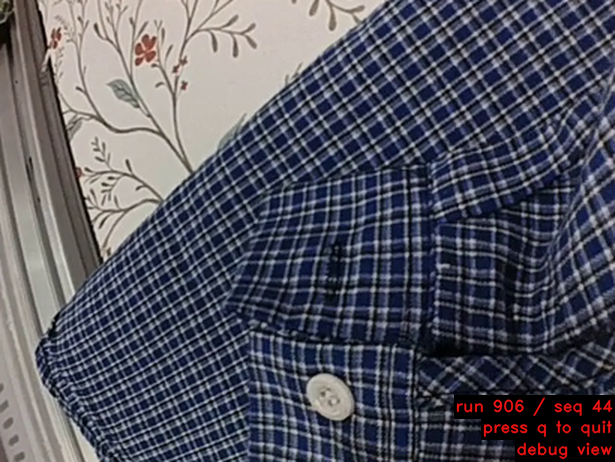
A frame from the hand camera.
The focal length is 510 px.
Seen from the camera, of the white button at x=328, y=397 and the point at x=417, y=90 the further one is the point at x=417, y=90.
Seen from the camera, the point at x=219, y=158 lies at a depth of 16.5 cm.
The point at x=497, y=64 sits 12.7 cm from the camera.
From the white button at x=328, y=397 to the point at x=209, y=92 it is 12.7 cm.
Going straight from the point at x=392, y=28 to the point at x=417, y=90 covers 1.9 cm.
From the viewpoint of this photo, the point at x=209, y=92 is 19.0 cm away.
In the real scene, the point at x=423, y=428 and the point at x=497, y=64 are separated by 9.4 cm, point to point.
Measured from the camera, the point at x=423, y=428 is 10.2 cm away.
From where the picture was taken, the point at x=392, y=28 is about 13.4 cm away.
